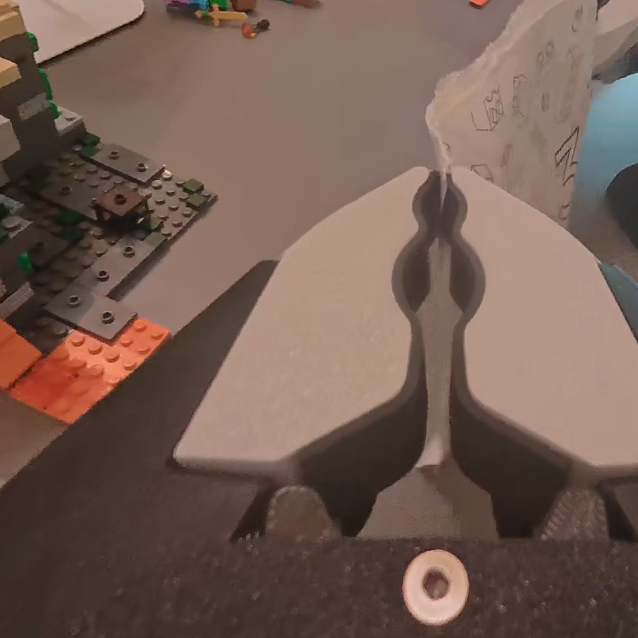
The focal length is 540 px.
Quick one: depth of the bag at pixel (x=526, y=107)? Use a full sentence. The camera is separated from the bag at pixel (x=526, y=107) by 5.9 inches.
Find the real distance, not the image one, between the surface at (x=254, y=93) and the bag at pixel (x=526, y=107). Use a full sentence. The real-world distance between the surface at (x=254, y=93) and the bag at pixel (x=526, y=107) is approximately 10.2 inches.
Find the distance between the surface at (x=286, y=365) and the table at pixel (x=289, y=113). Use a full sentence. Between the surface at (x=286, y=365) and the table at pixel (x=289, y=113), the distance is 12.4 inches.
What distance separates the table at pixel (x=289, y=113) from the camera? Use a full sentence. By my estimate, the table at pixel (x=289, y=113) is 14.1 inches from the camera.
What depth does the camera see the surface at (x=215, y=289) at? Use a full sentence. By my estimate, the surface at (x=215, y=289) is 11.1 inches from the camera.
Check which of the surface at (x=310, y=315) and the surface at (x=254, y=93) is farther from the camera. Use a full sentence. Comparing how far the surface at (x=310, y=315) and the surface at (x=254, y=93) are from the camera, the farther is the surface at (x=254, y=93).
